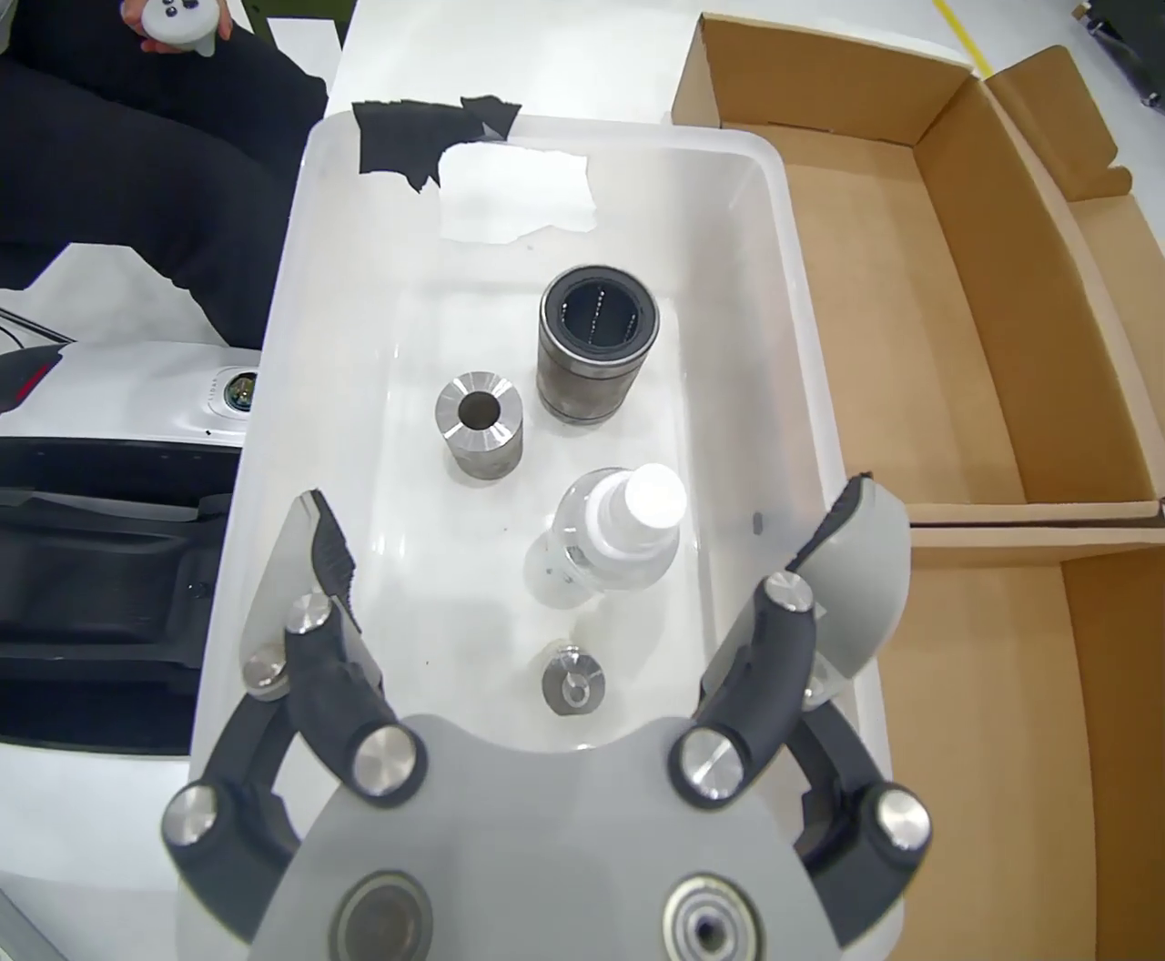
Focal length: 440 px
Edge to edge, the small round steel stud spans 24 mm.
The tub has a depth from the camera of 148 mm.
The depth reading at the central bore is 197 mm.
